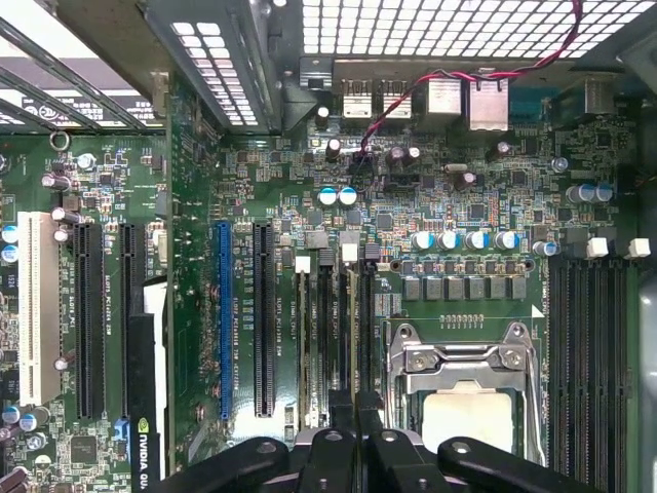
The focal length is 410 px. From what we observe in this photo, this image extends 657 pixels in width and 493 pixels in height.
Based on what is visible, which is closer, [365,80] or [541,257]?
[365,80]

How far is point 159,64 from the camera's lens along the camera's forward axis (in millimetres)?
119

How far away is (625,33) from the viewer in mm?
143

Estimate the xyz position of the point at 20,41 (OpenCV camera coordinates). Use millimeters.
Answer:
(-84, -57, 110)

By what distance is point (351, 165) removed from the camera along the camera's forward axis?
19.0cm

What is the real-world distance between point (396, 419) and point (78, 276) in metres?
0.16

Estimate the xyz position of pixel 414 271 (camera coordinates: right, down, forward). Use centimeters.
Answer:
(4.2, 0.9, 19.8)

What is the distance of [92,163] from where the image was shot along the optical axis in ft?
0.62

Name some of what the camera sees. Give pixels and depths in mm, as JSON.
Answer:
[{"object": "socket", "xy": [468, 380], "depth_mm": 193}]

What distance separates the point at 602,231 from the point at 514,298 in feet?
0.18

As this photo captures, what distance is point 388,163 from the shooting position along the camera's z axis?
194 mm

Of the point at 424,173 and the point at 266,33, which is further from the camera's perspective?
the point at 424,173

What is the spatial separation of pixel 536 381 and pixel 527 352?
1.7 cm

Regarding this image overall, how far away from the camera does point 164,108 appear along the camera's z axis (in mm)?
127

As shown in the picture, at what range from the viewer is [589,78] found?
6.87 inches

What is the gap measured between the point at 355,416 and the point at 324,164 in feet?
0.37

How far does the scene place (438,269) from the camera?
0.20 meters

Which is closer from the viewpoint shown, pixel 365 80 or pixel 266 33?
pixel 266 33
